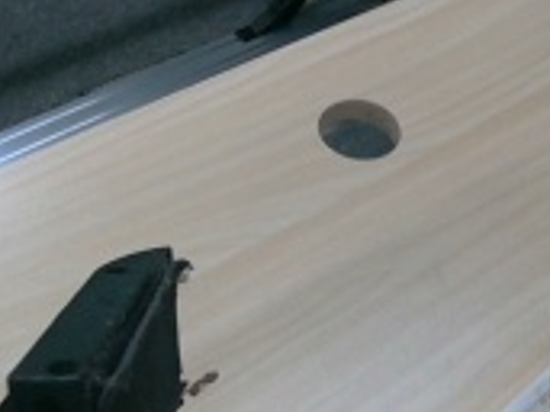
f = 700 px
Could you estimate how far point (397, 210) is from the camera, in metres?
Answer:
approximately 0.380 metres
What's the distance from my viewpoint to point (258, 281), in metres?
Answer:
approximately 0.349 metres
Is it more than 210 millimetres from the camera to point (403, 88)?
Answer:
yes
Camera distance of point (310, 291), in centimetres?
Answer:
approximately 34.7 centimetres
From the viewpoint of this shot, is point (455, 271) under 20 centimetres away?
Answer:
no
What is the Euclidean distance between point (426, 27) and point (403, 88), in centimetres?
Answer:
approximately 6.5 centimetres
